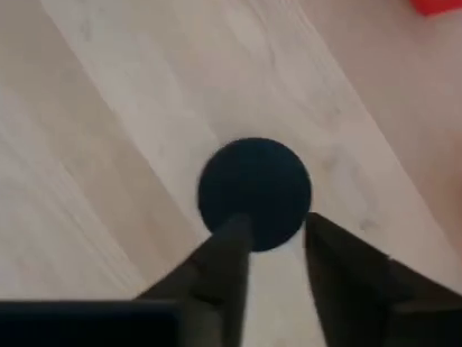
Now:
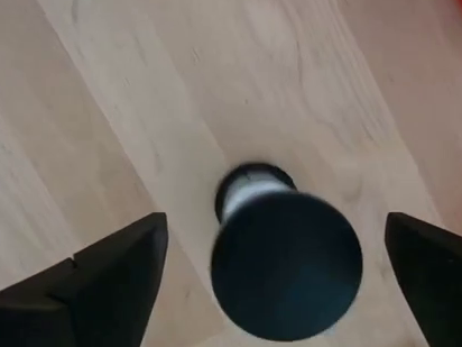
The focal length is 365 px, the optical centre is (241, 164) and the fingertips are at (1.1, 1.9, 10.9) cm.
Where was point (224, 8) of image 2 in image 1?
[207, 17]
